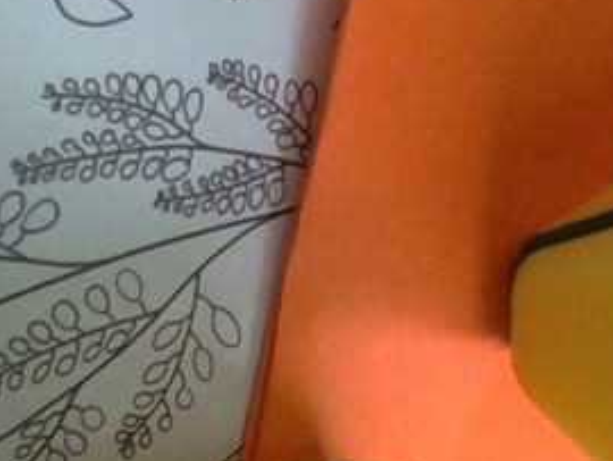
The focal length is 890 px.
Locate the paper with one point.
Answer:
(546, 48)

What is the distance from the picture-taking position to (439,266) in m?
0.099

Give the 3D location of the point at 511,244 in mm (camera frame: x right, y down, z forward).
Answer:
(24, 2, 105)

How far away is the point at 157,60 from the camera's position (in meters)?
0.079

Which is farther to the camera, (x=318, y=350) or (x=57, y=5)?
(x=318, y=350)

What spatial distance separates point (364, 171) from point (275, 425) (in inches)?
1.09

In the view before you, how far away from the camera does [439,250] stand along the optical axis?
0.324ft

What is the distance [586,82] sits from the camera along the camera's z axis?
0.106 meters

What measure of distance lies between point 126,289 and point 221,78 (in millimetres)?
21

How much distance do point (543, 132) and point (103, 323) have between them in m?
0.057

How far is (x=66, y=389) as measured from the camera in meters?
0.078

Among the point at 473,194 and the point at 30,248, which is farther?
the point at 473,194

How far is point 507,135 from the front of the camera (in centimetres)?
10.1

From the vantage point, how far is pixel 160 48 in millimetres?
79

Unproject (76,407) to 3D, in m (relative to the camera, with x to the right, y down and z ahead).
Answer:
(-0.020, 0.015, 0.079)

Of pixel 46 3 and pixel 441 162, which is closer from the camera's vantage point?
pixel 46 3

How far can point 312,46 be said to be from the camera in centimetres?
9.0
